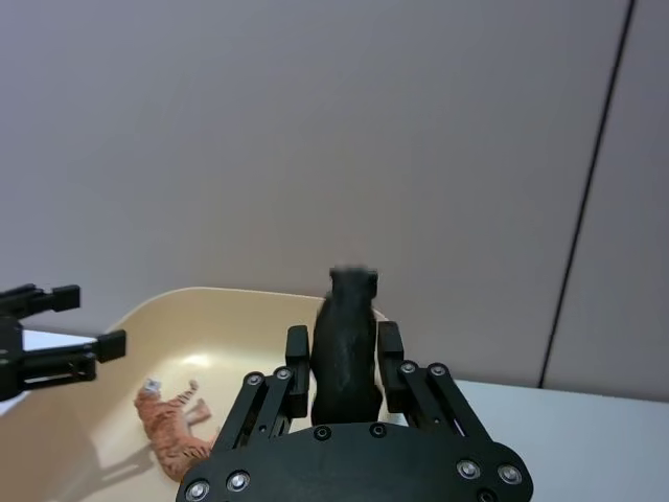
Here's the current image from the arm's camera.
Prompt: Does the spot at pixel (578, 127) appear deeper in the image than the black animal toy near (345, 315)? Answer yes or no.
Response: Yes

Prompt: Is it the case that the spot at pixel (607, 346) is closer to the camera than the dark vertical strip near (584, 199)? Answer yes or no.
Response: No

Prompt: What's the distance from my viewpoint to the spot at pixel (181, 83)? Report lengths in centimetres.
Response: Estimated at 33.5 cm.

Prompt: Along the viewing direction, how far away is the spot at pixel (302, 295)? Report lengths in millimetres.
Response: 414 mm from the camera.

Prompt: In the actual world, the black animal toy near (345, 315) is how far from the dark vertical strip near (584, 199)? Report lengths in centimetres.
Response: I get 26.6 cm.

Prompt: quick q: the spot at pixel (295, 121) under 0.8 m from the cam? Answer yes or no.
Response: Yes

